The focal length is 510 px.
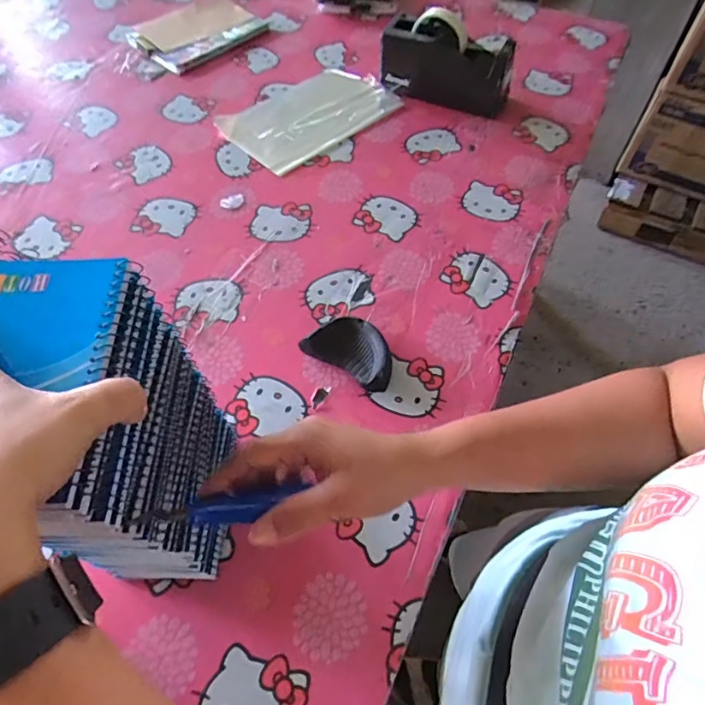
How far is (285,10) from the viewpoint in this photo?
102.1 cm

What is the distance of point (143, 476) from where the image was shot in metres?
0.296

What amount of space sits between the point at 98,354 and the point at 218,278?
0.402 metres

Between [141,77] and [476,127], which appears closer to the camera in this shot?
[476,127]

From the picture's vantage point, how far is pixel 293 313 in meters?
0.606

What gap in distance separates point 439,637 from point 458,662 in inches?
33.40

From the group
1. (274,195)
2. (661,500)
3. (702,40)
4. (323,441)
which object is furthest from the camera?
(702,40)

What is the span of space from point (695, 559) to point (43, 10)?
1333 millimetres

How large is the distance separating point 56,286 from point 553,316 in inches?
60.59

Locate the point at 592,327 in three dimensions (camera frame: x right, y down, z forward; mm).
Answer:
(763, -80, 1617)

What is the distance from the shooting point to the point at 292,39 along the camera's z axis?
95.6 cm

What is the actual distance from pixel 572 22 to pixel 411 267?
0.686 metres

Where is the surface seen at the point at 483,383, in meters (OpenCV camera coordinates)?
(0.143, 0.034, 0.555)

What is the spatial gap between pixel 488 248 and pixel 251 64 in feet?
1.897

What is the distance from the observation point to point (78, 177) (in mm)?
739

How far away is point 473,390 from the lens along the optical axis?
552 mm

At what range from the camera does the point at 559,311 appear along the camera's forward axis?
1604 mm

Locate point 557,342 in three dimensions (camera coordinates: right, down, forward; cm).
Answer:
(64.8, -3.1, 160.9)

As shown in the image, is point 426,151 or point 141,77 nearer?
point 426,151

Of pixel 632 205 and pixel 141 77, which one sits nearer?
pixel 141 77

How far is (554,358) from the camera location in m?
1.521

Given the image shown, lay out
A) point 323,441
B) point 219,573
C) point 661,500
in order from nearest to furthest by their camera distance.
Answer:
1. point 661,500
2. point 323,441
3. point 219,573

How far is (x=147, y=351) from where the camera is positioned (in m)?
0.296
